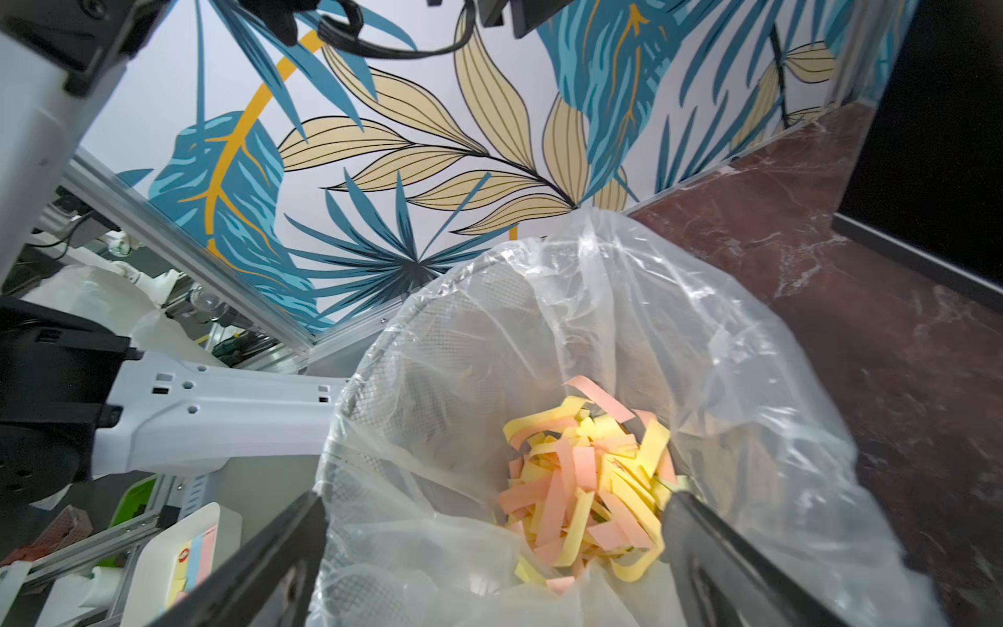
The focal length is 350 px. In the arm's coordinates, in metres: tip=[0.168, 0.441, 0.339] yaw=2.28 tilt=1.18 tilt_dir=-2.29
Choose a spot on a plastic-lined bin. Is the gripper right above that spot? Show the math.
Plastic-lined bin: at (352, 392)
Going straight down, the gripper lands at: (585, 576)
Gap right in the picture ~ -0.115 m
Gap up in the picture ~ 0.081 m
Picture right, in the arm's axes = (cos(yaw), sin(yaw)) = (cos(2.28), sin(2.28)) = (-0.651, 0.759)
Picture up, in the arm's axes = (-sin(yaw), cos(yaw)) = (-0.759, -0.651)
Move = gap right * picture right + gap up * picture up = -0.115 * (-0.651, 0.759) + 0.081 * (-0.759, -0.651) = (0.013, -0.140) m
New position = tip + move = (0.168, 0.441) + (0.013, -0.140) = (0.181, 0.301) m
Distance to move = sqrt(0.013**2 + (-0.140)**2) = 0.141 m
Lined up (within 0.02 m)? 0.141 >= 0.02, so no
